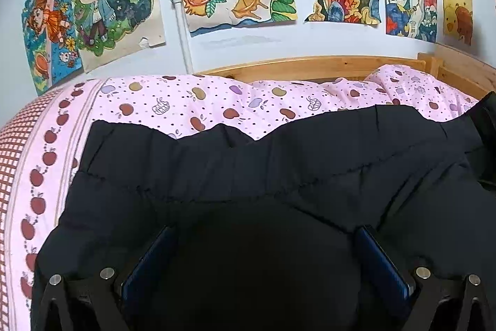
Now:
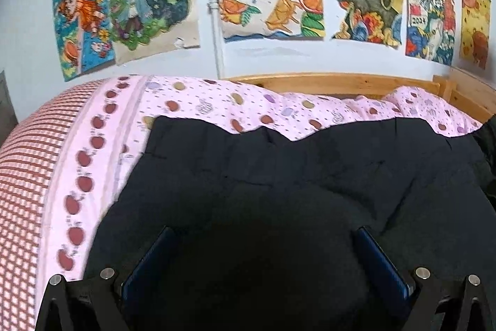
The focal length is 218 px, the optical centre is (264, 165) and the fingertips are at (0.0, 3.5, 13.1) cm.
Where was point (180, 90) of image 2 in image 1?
[136, 90]
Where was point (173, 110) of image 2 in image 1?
[126, 114]
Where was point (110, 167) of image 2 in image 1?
[61, 184]
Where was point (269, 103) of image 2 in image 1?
[235, 95]
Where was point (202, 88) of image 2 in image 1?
[159, 86]
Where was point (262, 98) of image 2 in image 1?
[227, 90]
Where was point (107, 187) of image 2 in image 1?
[58, 207]
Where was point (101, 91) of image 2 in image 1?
[56, 101]
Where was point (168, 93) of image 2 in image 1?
[123, 96]
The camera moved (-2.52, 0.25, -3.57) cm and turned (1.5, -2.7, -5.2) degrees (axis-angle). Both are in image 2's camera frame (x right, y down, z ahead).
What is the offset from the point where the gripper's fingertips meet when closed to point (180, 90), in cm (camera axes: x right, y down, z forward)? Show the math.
Match in image 1: (136, 90)
Lens distortion: too large to triangulate
Depth by eye ≈ 27.1 cm
Right of the camera ≈ -11.5 cm
Down from the camera ≈ -10.4 cm
Offset = (right, down, depth) - fingertips = (-11.5, -10.4, 27.1) - (0.0, 3.5, 13.1) = (-11.5, -13.9, 14.0) cm
Would closing now pinch that exact spot? no
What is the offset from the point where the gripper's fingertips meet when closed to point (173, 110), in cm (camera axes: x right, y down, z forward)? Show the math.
Match in image 1: (126, 114)
Lens distortion: too large to triangulate
Depth by eye ≈ 24.6 cm
Right of the camera ≈ -11.3 cm
Down from the camera ≈ -6.7 cm
Offset = (right, down, depth) - fingertips = (-11.3, -6.7, 24.6) - (0.0, 3.5, 13.1) = (-11.3, -10.2, 11.5) cm
Would closing now pinch that exact spot? no
